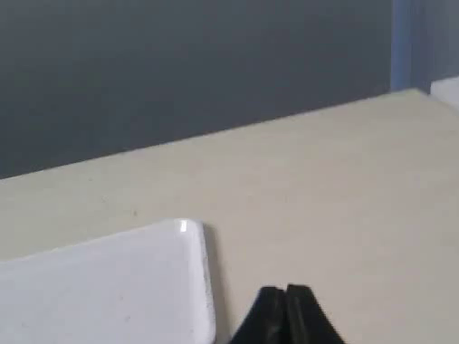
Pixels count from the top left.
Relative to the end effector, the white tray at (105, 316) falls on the left.
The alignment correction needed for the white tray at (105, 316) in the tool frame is 15.2 centimeters left and 15.4 centimeters down.
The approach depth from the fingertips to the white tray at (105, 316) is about 22.2 centimeters.
